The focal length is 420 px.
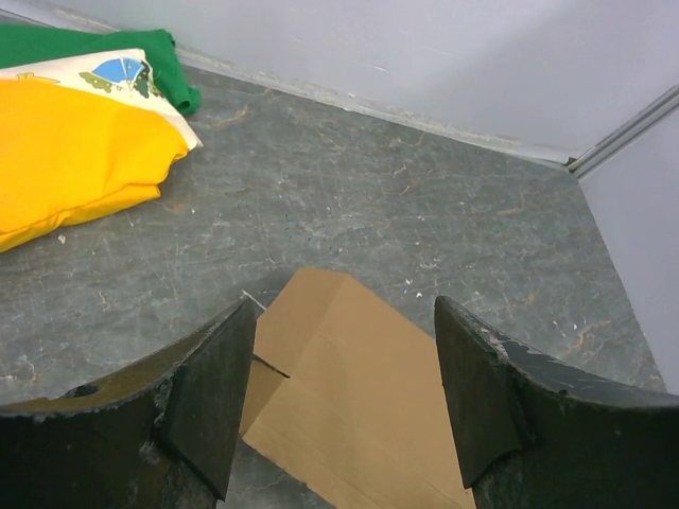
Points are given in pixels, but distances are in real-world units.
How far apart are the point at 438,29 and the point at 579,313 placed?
0.536 metres

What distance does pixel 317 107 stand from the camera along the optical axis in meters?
0.708

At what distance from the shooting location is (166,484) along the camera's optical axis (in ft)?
0.252

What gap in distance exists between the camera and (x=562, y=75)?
2.414ft

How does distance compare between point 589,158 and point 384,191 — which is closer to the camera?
point 384,191

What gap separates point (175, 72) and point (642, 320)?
922 mm

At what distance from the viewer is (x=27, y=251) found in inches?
16.78

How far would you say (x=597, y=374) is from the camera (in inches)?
26.65

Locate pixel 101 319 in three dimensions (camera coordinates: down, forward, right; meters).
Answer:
(0.068, 0.424, -0.253)

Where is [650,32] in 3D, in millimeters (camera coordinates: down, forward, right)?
(-366, 676, 503)

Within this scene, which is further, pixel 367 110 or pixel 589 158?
pixel 589 158

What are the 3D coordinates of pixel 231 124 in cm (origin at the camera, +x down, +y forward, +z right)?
(-19.3, 61.5, -17.0)

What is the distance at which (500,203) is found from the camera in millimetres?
787

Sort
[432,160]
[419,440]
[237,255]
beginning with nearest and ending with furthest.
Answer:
1. [419,440]
2. [237,255]
3. [432,160]

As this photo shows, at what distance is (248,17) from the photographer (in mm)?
589

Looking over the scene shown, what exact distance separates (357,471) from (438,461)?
0.084 meters

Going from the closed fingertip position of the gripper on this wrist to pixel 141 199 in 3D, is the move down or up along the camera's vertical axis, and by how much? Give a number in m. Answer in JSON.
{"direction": "up", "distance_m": 0.082}

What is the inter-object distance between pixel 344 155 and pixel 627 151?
656mm

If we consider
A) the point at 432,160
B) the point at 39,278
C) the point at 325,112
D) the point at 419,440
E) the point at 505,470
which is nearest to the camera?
the point at 505,470

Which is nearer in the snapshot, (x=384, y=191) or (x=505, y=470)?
(x=505, y=470)

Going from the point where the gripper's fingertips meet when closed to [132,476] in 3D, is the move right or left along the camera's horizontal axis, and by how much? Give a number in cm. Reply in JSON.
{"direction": "left", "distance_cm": 3.2}

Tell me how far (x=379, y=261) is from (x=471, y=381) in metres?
0.502

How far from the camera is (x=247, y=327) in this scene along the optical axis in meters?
0.138

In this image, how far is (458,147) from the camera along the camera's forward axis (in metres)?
0.819

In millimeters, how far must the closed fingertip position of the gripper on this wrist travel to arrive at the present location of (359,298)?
328

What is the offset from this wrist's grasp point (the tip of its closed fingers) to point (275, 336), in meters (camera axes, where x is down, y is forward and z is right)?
(0.057, 0.231, -0.062)

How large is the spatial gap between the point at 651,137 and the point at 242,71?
82.4 cm
